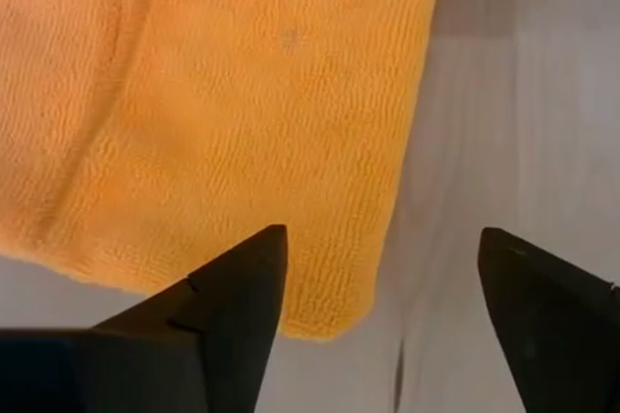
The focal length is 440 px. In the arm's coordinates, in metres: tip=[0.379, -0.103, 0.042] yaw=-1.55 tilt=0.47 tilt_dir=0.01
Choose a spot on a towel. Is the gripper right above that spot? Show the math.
Towel: pixel (165, 68)
Spot straight below the gripper: (380, 246)
Error right in the picture ≈ -0.070 m
Error up in the picture ≈ 0.057 m
Picture right, in the arm's axes = (cos(yaw), sin(yaw)) = (cos(-1.55), sin(-1.55)) = (0.021, -1.000)
Picture up, in the arm's axes = (-sin(yaw), cos(yaw)) = (1.000, 0.021)
Move = error right × picture right + error up × picture up = -0.070 × (0.021, -1.000) + 0.057 × (1.000, 0.021) = (0.056, 0.071) m
Goal = tip + move = (0.379, -0.103) + (0.056, 0.071) = (0.435, -0.032) m
Length of the move = √(0.056² + 0.071²) = 0.090 m
Lined up (within 0.02 m)? 0.090 ≥ 0.02, so no
